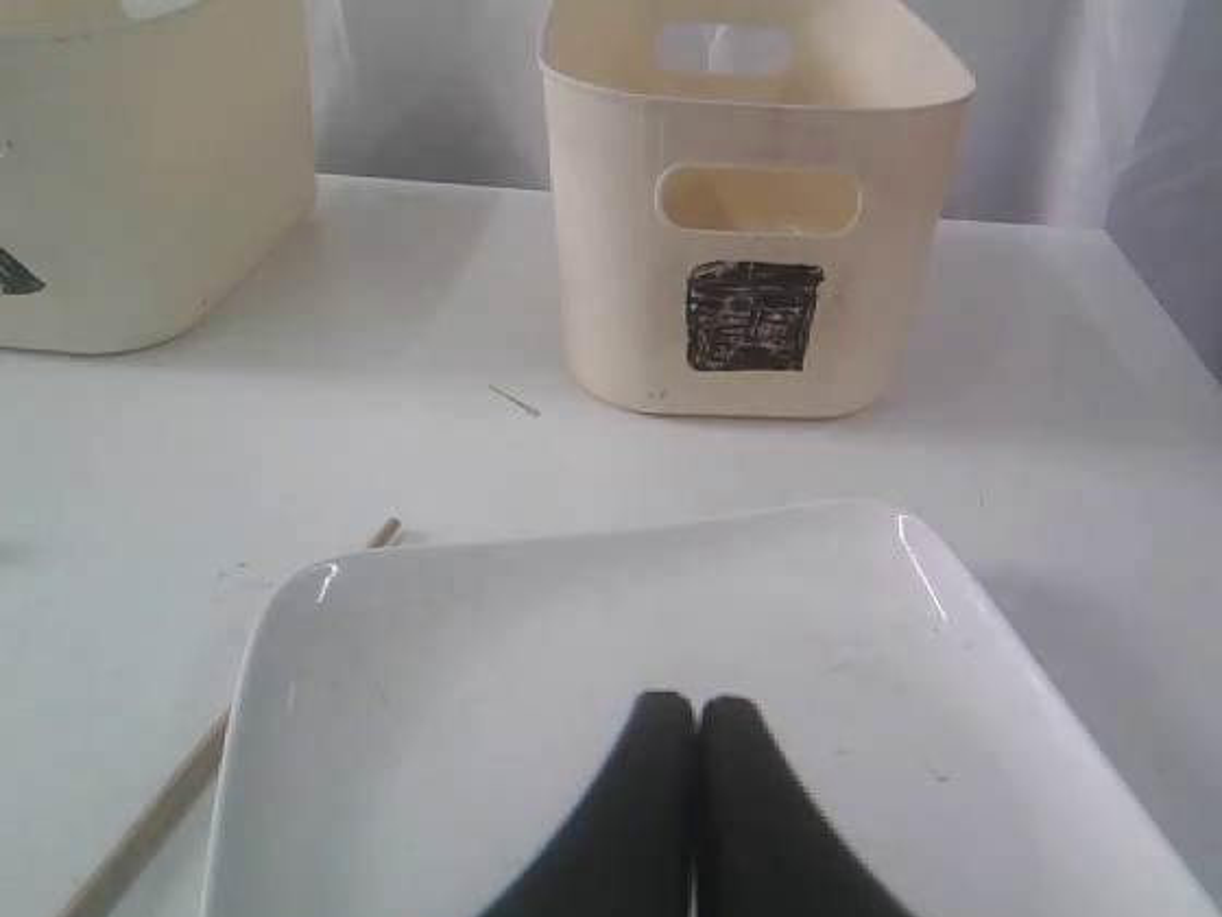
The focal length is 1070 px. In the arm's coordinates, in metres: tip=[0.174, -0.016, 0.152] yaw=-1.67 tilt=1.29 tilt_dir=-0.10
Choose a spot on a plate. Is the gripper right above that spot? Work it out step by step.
Plate: at (546, 656)
Going straight down, the gripper lands: below the image
Error right in the image ≈ -0.045 m
Error up in the image ≈ 0.180 m
Image right, in the arm's axes = (cos(yaw), sin(yaw)) = (cos(-1.67), sin(-1.67)) = (-0.099, -0.995)
Image up, in the arm's axes = (-sin(yaw), cos(yaw)) = (0.995, -0.099)
Move = error right · image right + error up · image up = -0.045 · (-0.099, -0.995) + 0.180 · (0.995, -0.099) = (0.184, 0.027) m
Target = tip + move = (0.174, -0.016) + (0.184, 0.027) = (0.358, 0.011) m
Length of the move = √(0.184² + 0.027²) = 0.186 m
Lined up (within 0.02 m)? 0.186 ≥ 0.02, so no
